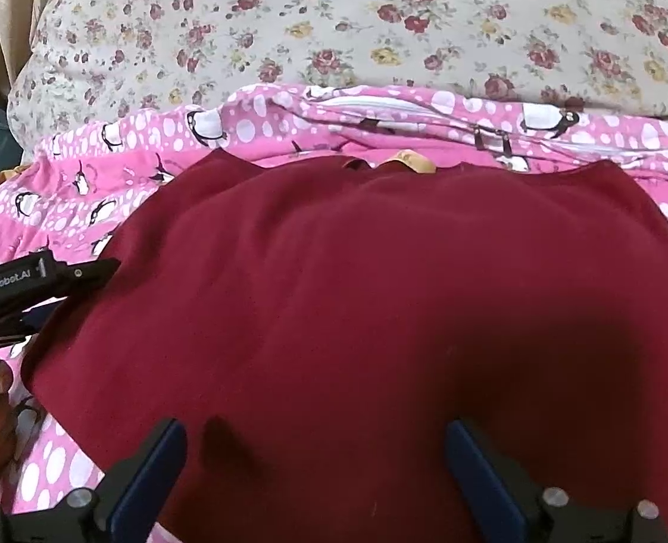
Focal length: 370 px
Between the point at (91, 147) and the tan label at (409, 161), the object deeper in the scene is the point at (91, 147).
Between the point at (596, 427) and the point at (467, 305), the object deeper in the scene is the point at (467, 305).
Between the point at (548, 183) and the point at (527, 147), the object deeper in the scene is the point at (527, 147).
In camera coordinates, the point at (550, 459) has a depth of 4 inches.
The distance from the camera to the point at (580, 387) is 4 inches.
